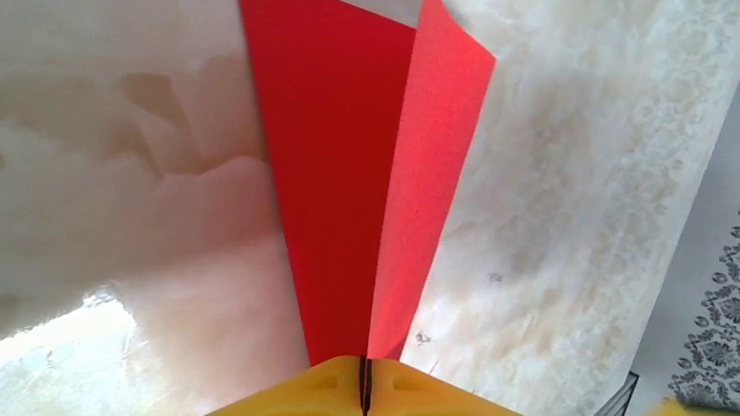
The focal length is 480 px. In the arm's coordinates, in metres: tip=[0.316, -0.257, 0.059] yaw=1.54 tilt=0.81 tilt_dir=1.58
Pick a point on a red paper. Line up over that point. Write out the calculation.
Red paper: at (372, 100)
Going straight down, the gripper lands at: (239, 291)
Gap right in the picture ≈ 0.036 m
Gap up in the picture ≈ 0.044 m
Picture right, in the arm's axes = (cos(yaw), sin(yaw)) = (cos(1.54), sin(1.54)) = (0.031, 1.000)
Picture up, in the arm's axes = (-sin(yaw), cos(yaw)) = (-1.000, 0.031)
Move = gap right × picture right + gap up × picture up = 0.036 × (0.031, 1.000) + 0.044 × (-1.000, 0.031) = (-0.043, 0.037) m
Target = tip + move = (0.316, -0.257) + (-0.043, 0.037) = (0.273, -0.220) m
Length of the move = √((-0.043)² + 0.037²) = 0.057 m
Lined up already (within 0.02 m)? 0.057 ≥ 0.02, so no
